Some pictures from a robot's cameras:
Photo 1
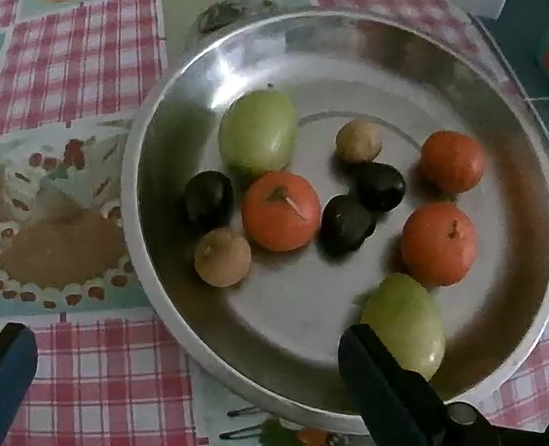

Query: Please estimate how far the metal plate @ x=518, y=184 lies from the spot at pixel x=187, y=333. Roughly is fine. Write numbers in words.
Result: two hundred one millimetres
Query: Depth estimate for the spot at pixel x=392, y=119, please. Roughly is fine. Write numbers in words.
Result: two hundred forty-six millimetres
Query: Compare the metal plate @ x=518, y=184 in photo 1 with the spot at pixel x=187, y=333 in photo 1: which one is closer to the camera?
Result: the spot at pixel x=187, y=333 in photo 1
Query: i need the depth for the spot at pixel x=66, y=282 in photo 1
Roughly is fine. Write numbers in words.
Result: one hundred ninety millimetres
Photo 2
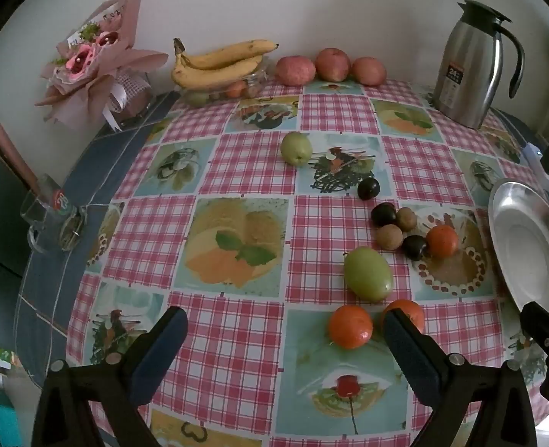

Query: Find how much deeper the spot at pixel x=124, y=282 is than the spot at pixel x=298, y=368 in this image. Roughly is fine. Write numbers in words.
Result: sixty-seven millimetres
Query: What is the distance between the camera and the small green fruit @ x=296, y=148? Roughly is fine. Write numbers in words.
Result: two hundred seventy-one millimetres
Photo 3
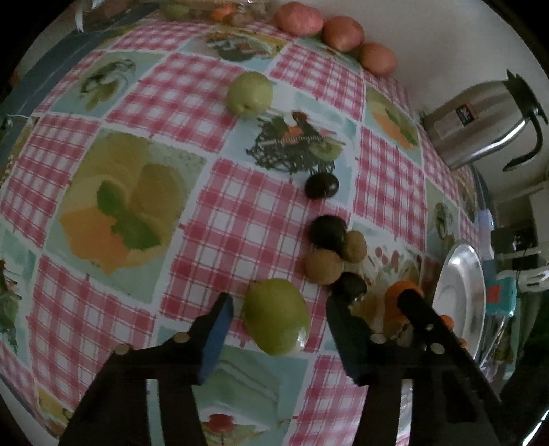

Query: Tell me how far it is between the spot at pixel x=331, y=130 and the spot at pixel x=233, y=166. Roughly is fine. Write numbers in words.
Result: one hundred fifteen millimetres
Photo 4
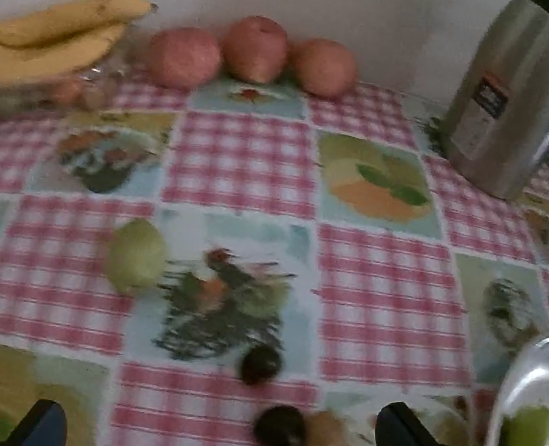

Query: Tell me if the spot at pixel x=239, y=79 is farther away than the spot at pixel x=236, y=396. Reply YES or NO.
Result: YES
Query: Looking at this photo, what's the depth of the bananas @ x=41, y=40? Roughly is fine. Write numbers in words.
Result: three hundred twelve millimetres
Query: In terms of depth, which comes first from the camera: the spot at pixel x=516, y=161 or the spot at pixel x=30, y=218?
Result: the spot at pixel x=30, y=218
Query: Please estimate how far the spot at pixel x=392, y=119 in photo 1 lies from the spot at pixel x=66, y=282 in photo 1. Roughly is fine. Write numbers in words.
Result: two hundred ten millimetres
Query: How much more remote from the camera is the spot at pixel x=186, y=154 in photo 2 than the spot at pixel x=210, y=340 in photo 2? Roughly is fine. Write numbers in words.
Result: one hundred fifty-two millimetres
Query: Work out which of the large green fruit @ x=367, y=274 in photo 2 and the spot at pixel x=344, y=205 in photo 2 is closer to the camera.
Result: the large green fruit @ x=367, y=274 in photo 2
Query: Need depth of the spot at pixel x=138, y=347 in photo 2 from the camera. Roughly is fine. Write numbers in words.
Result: sixty-seven millimetres
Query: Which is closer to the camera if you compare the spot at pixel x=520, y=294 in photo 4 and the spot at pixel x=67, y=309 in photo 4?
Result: the spot at pixel x=67, y=309 in photo 4
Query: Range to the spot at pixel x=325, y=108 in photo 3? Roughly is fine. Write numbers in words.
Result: one hundred ninety-seven millimetres
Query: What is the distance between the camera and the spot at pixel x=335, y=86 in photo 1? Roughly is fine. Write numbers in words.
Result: two hundred fifty millimetres
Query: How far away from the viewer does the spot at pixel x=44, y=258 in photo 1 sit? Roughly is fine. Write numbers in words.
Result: one hundred ninety-four millimetres
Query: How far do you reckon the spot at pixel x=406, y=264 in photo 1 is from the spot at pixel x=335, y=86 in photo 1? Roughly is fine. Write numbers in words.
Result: one hundred seventeen millimetres
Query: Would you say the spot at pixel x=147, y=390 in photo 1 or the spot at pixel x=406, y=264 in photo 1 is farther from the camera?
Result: the spot at pixel x=406, y=264 in photo 1
